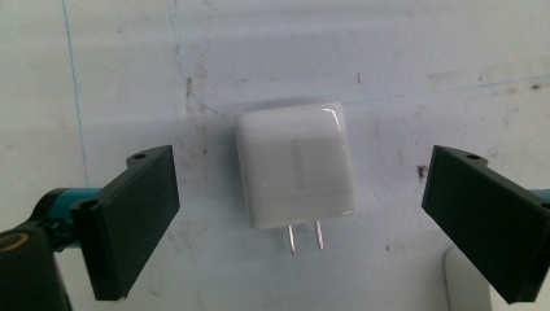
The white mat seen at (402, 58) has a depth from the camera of 14.4 cm.
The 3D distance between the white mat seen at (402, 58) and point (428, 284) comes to 11.6 cm.
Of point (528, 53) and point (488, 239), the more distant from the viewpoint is point (528, 53).
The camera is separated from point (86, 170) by 13.8 cm.
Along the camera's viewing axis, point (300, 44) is 14.3 cm out.
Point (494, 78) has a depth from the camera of 14.5 cm.
